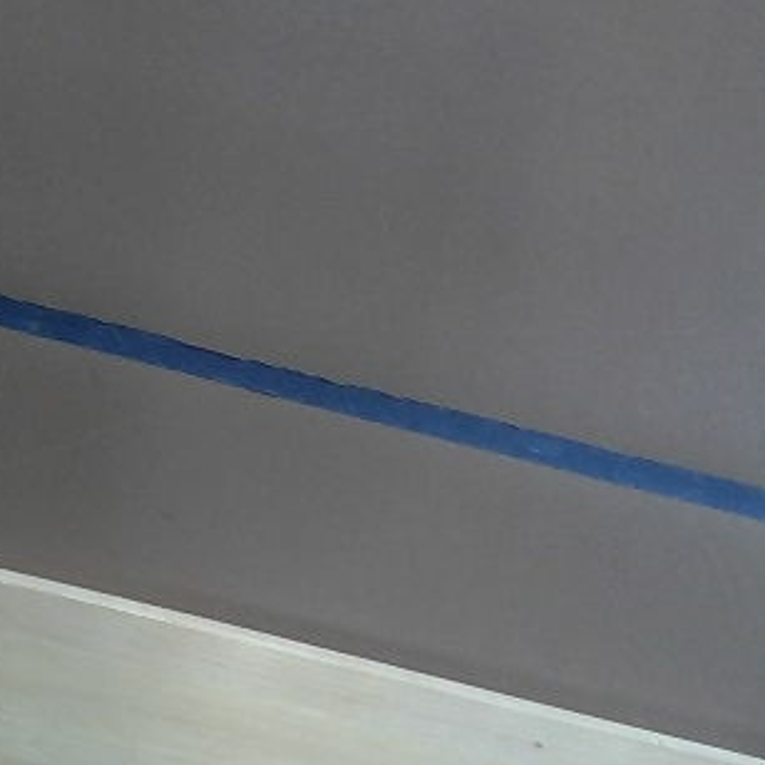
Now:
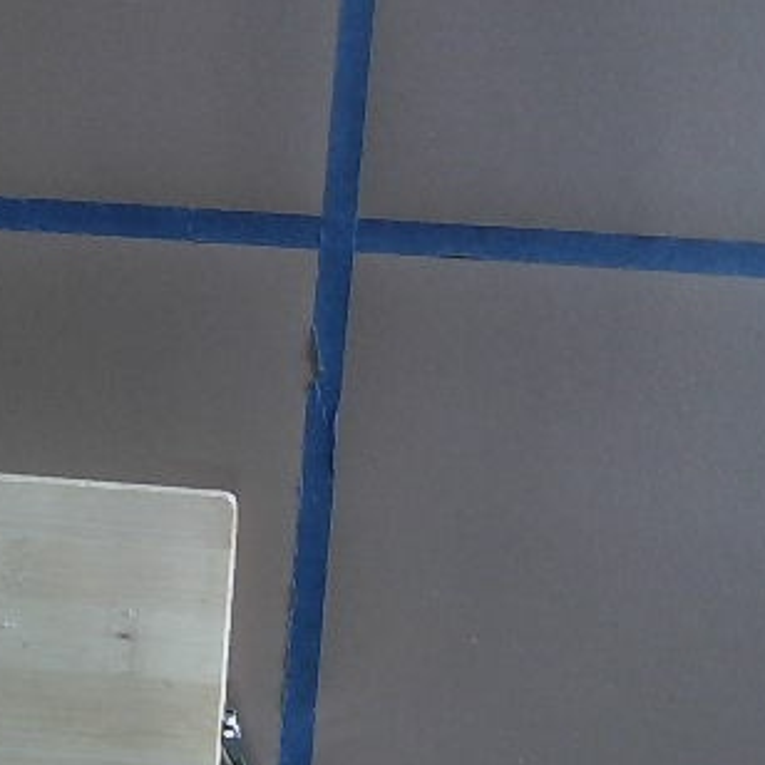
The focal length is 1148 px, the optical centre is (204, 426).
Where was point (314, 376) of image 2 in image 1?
out of view
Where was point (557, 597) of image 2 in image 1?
out of view
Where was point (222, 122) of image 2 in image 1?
out of view
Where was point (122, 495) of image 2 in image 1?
[684, 755]
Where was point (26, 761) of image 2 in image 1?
out of view
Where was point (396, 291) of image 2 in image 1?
out of view
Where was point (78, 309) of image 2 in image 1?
[655, 566]
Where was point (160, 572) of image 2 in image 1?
out of view
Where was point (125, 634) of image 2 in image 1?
out of view
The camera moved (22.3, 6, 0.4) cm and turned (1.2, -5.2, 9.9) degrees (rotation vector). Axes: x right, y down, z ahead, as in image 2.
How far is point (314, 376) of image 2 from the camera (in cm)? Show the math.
Same point in image 1: out of view, so can't triangulate
Estimated depth ≈ 34.6 cm
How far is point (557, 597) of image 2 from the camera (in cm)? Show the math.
Same point in image 1: out of view, so can't triangulate
Estimated depth ≈ 34.2 cm
